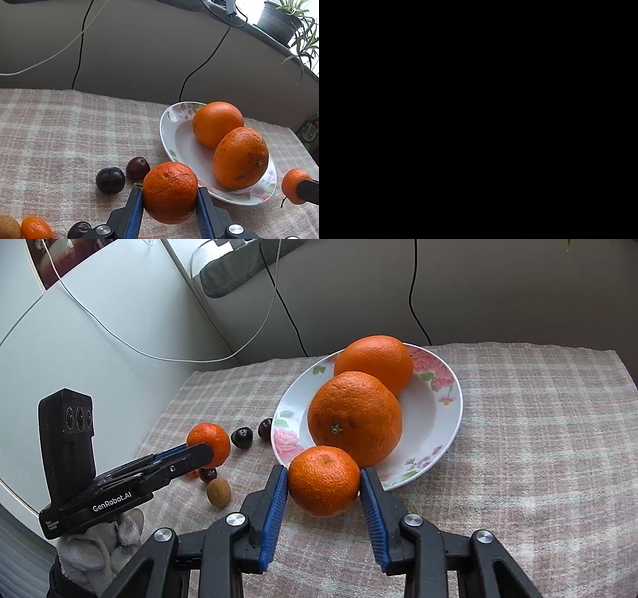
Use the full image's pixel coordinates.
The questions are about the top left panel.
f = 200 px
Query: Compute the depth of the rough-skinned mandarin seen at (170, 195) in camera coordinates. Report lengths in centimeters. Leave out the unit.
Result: 10.6
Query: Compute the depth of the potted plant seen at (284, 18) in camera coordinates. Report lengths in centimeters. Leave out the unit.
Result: 42.1
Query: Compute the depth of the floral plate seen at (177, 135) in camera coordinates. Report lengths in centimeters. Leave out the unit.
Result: 24.9
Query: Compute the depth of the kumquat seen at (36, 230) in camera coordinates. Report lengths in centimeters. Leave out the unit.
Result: 11.0
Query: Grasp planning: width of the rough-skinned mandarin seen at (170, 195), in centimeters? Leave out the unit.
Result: 3.2
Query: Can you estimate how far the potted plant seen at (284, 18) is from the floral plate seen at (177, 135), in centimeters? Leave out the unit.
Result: 52.7
